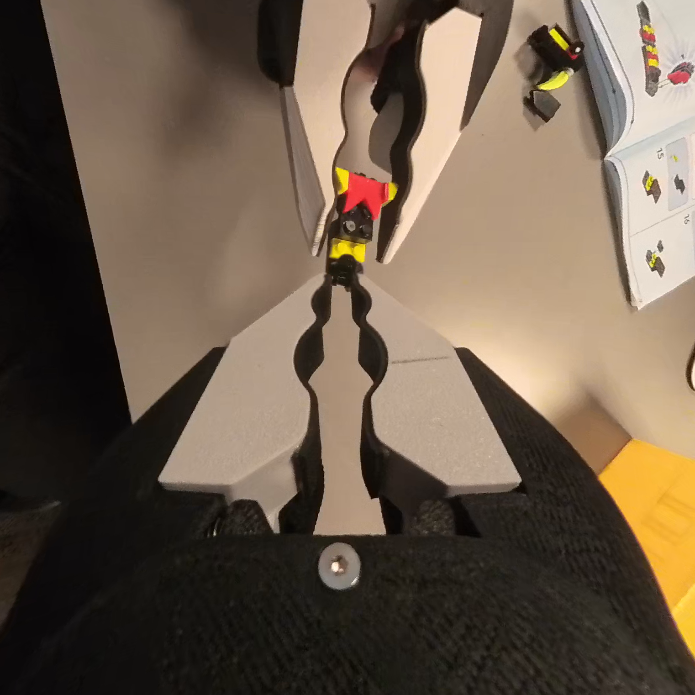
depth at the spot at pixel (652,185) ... 28.7 centimeters.
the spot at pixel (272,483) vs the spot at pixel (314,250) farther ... The spot at pixel (314,250).
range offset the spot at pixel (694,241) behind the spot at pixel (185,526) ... 26.2 centimeters.
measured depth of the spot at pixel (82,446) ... 33.1 centimeters.
